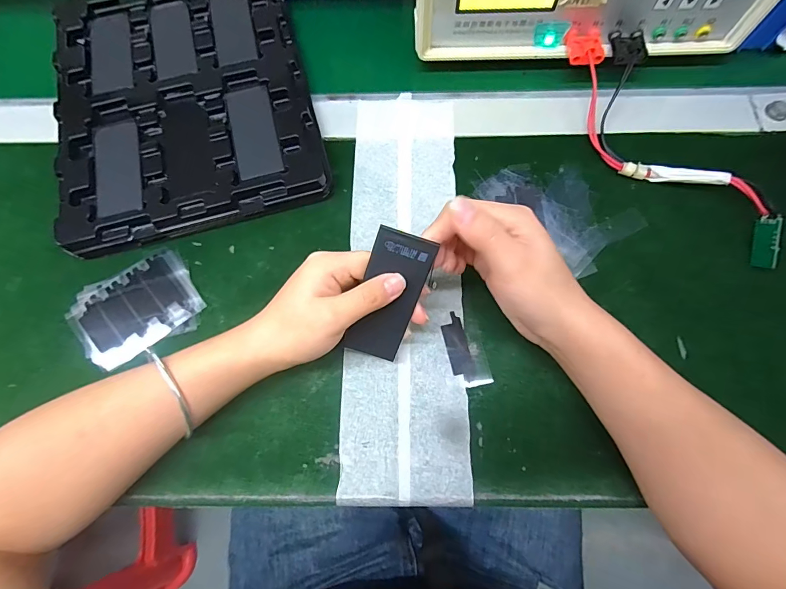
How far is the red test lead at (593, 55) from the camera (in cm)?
32.7
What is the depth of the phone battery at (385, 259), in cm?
26.2
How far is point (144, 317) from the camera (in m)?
0.310
